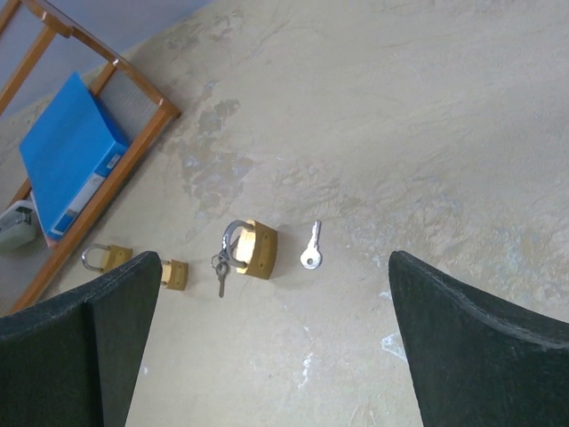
Check if the spot at pixel (2, 325) is closer to camera than the spot at pixel (508, 26).
Yes.

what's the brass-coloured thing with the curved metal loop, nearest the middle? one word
padlock

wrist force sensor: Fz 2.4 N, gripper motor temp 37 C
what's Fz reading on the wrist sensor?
Fz is reading 2.4 N.

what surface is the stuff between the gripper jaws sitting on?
bare grey, concrete-like surface

Does the gap between the lens and the spot at pixel (545, 190) exceed 600 mm?
No.

How far back from the lens is the single key at (311, 253)?
It's 347 mm away.

How far from the camera would you say the spot at pixel (103, 207) is?
Depth: 501 mm.

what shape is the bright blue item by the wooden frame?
It's a flat rectangular box shape.

